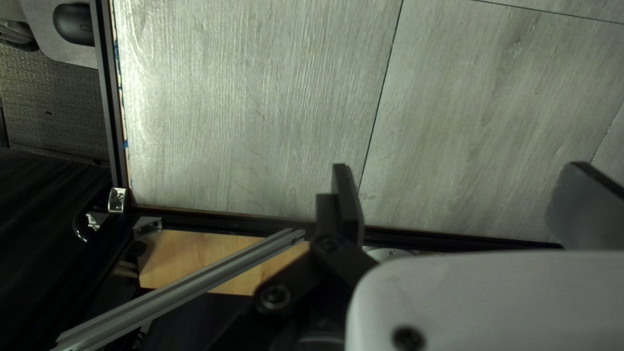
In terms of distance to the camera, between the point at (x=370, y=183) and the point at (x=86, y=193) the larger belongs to the point at (x=86, y=193).
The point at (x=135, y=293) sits 56 centimetres from the camera.
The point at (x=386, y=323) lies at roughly 7 centimetres from the camera.
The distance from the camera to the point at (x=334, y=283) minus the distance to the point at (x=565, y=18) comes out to -29 centimetres.
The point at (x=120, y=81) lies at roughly 41 centimetres from the camera.
